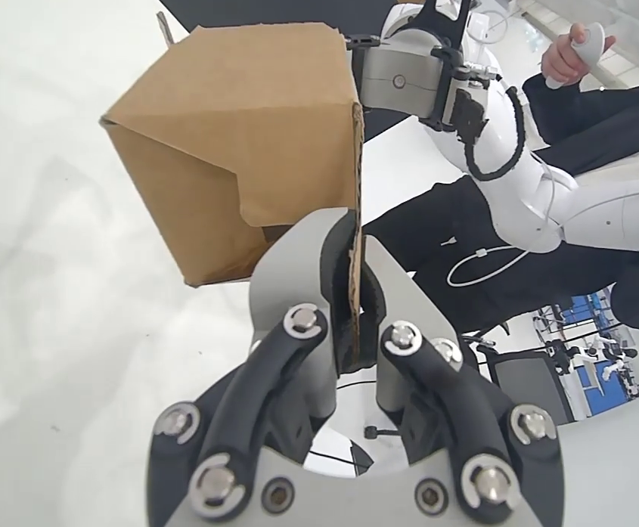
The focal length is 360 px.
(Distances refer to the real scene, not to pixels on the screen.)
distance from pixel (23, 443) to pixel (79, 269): 130 millimetres.
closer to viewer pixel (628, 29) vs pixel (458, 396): Pixel (458, 396).
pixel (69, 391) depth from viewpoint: 281 millimetres.
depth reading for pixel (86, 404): 286 millimetres.
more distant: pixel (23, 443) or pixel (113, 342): Pixel (113, 342).
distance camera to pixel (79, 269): 314 millimetres.
